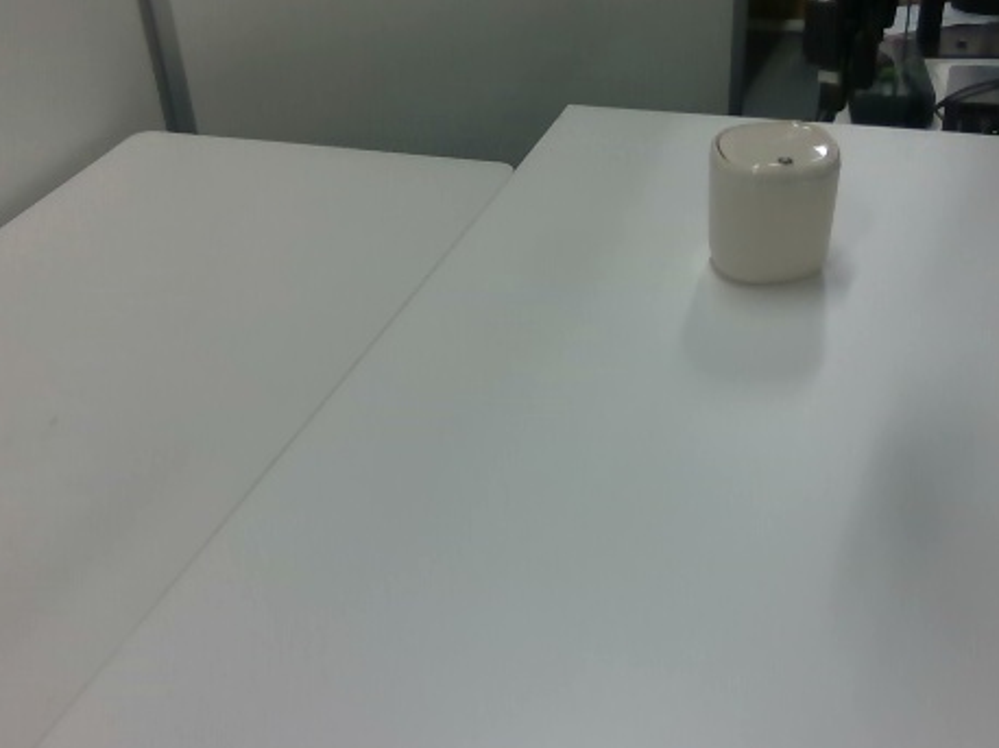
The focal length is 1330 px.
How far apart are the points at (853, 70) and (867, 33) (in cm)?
3.3
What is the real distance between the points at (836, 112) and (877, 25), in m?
0.080
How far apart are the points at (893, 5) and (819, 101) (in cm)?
11.1
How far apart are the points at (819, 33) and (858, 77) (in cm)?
11.8
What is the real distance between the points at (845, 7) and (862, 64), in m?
0.096
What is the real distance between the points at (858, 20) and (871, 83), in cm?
9.3
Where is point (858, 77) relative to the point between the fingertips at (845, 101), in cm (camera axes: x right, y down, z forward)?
1.5, -2.4, 1.4
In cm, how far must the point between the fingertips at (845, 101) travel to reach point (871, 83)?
3.2
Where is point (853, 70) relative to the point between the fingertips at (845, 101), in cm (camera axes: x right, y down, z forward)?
1.1, -3.0, 1.4
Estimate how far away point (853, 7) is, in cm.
103.6
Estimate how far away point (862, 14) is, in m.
1.039
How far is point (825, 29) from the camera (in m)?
1.028
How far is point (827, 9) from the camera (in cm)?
100.8
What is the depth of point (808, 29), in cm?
102.8
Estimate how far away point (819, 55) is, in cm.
106.1
